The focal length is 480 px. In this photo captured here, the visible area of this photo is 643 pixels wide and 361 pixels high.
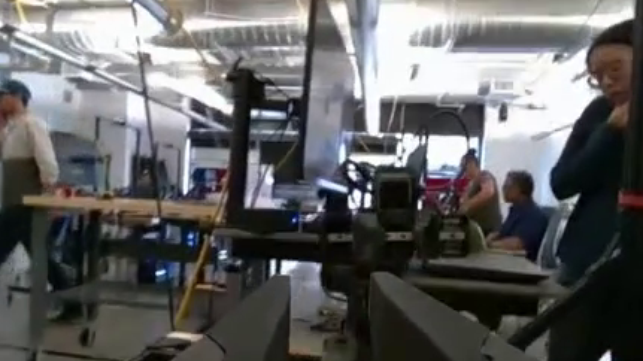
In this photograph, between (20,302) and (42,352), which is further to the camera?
(20,302)

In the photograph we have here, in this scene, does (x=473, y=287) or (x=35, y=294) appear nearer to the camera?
(x=473, y=287)

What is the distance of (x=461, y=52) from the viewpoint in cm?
489.0

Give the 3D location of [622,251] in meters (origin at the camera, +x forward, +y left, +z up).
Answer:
(0.710, -0.430, -0.102)

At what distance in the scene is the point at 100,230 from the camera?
3271mm

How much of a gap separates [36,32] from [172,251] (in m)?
3.163

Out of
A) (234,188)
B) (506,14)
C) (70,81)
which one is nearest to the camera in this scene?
(234,188)

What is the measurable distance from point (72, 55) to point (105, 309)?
280.0cm

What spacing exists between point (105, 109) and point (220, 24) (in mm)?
1571

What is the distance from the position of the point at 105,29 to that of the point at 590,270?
5199mm

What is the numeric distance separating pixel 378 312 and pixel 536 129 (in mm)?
5633

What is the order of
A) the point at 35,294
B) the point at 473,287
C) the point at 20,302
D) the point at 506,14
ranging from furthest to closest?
1. the point at 506,14
2. the point at 20,302
3. the point at 35,294
4. the point at 473,287

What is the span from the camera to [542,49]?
4.706 metres

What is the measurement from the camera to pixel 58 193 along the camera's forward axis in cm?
279.0

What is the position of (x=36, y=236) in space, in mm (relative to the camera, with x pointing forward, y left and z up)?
(2737, 1694, -330)

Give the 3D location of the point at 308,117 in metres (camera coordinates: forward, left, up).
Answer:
(1.061, 0.031, 0.136)

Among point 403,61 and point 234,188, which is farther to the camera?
point 403,61

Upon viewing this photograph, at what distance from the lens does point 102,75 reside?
5168 millimetres

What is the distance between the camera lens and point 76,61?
5.101 meters

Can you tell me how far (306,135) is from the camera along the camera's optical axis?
105.7cm

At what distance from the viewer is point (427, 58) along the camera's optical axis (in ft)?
17.136

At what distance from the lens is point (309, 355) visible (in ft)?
2.675

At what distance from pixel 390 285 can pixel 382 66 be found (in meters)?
5.248
